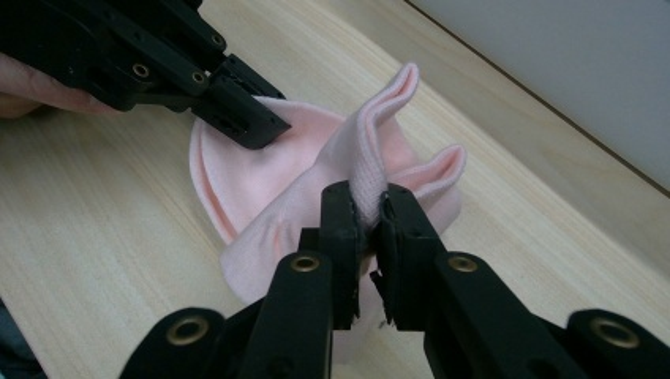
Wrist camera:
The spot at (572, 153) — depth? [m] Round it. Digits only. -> 0.19
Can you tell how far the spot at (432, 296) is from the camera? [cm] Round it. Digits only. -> 7
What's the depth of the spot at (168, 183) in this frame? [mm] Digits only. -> 172
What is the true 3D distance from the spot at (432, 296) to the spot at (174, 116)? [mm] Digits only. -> 170
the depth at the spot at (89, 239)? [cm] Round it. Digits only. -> 16
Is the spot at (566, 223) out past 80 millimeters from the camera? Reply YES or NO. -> YES
